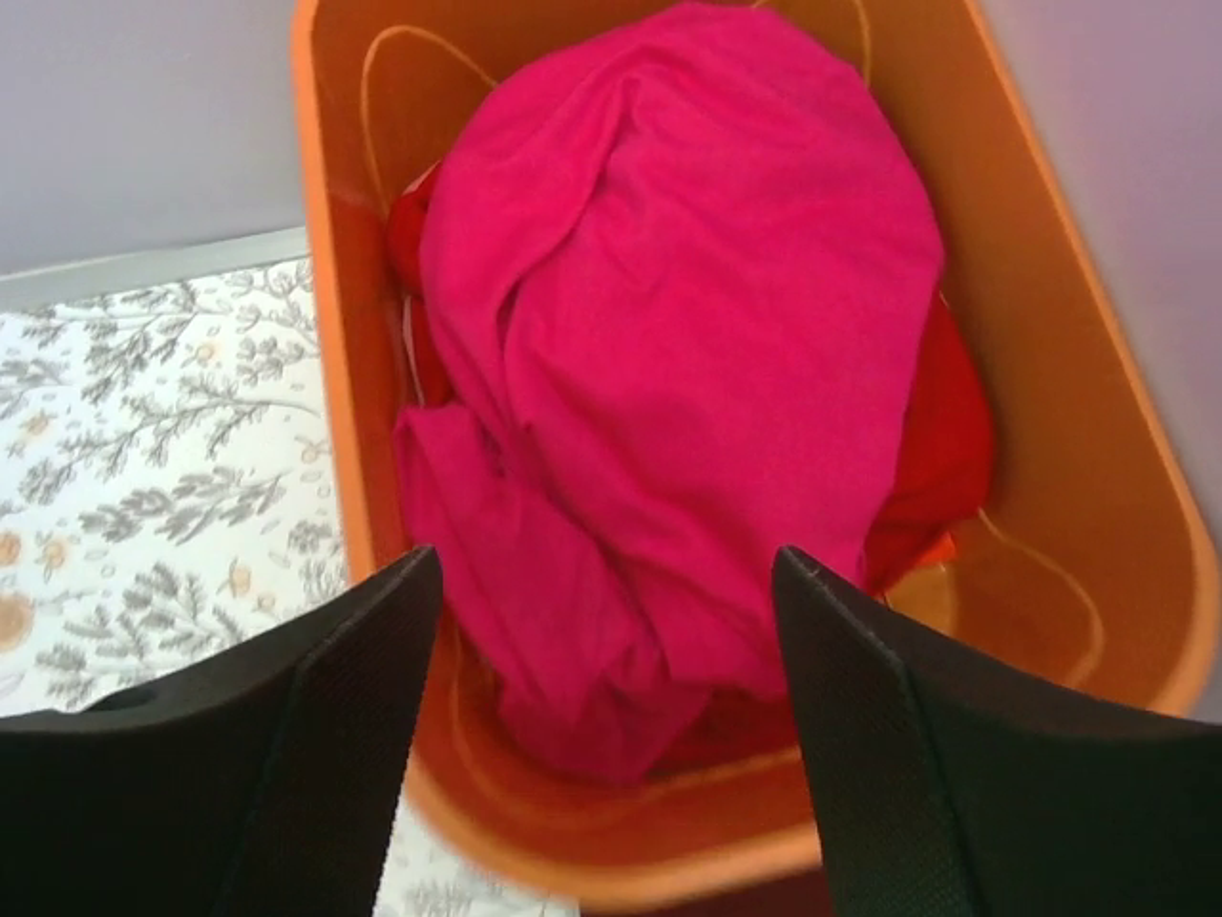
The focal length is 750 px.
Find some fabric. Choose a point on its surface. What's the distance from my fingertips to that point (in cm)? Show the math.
Where the fingertips would meet: at (604, 564), depth ≈ 14.9 cm
Fabric: at (680, 249), depth ≈ 29.8 cm
Ahead = object depth − fingertip depth = 29.8 − 14.9 = 14.9 cm
Right of the fingertips ≈ 2.9 cm
Down from the fingertips ≈ -10.6 cm
Total distance = √(ahead² + right² + down²) = √(14.9² + 2.9² + (-10.6)²) = 18.5 cm
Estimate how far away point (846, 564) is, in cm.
29.6
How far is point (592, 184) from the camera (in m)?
0.311
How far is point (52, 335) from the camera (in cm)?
42.5
